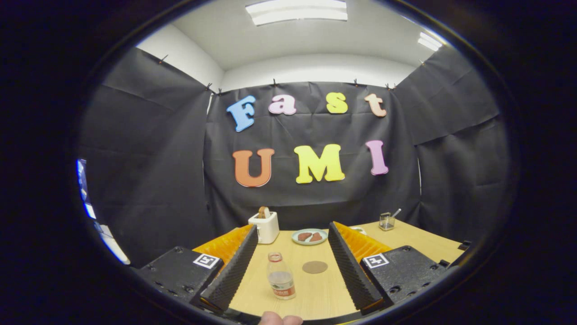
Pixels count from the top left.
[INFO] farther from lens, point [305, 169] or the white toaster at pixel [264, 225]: point [305, 169]
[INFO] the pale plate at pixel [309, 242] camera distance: 62.8 cm
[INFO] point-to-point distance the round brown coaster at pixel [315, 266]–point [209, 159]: 108.3 cm
